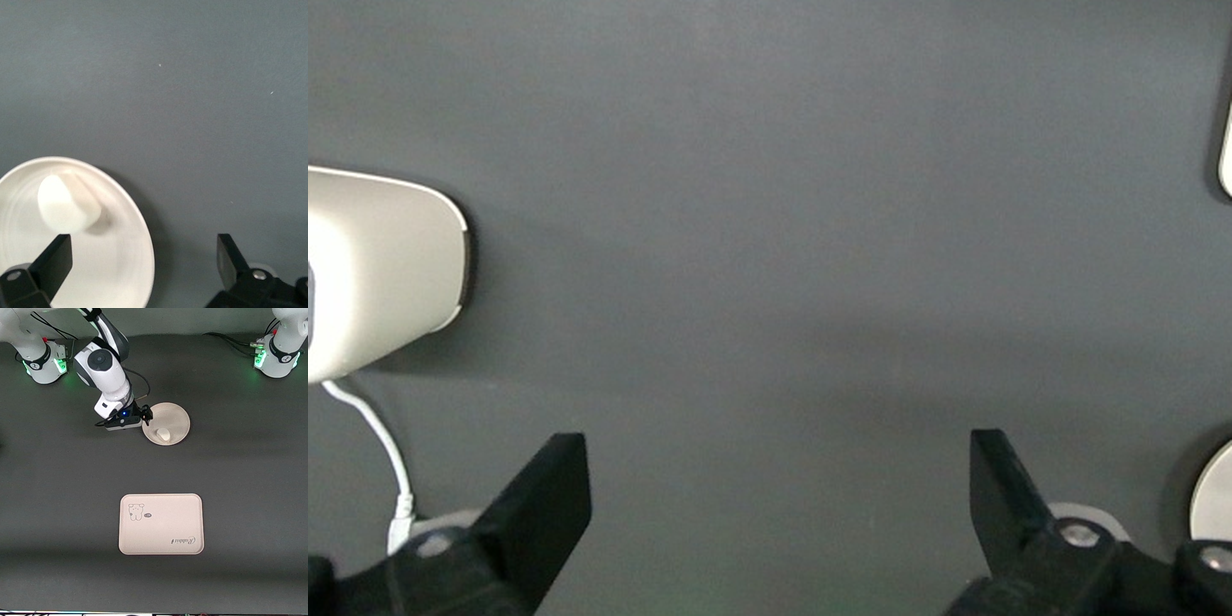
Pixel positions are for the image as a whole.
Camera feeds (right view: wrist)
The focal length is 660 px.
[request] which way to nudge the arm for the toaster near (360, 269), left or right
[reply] left
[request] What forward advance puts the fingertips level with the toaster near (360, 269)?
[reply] 288 millimetres
